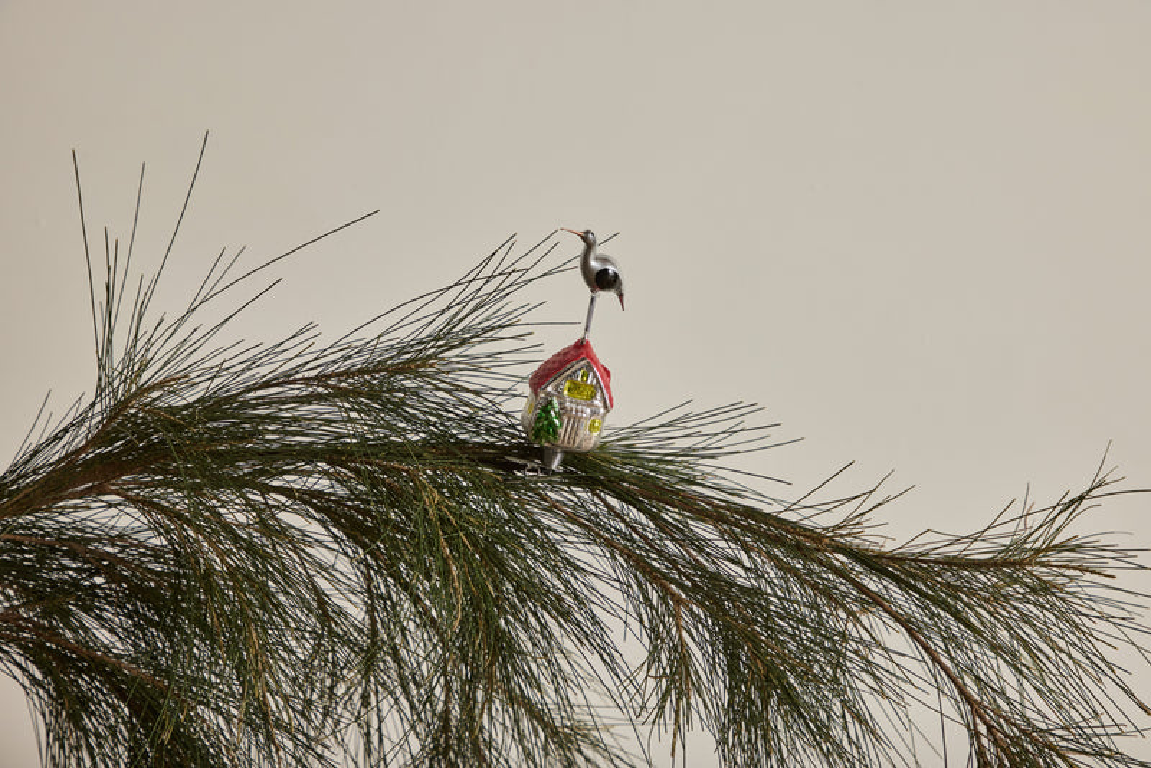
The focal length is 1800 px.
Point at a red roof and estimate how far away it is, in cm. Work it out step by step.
Location: (569, 360)
Endpoints: (535, 368), (610, 371)
Apparent span = sqrt((610 - 535)^2 + (371 - 368)^2) = 75 px
True span ≈ 4.0 cm
Distance = focal length * true span / apparent span = 1800 * 4.0 / 75 = 96.0 cm
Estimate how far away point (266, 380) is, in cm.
96.1
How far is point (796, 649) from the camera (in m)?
0.96
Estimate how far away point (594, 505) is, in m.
0.98
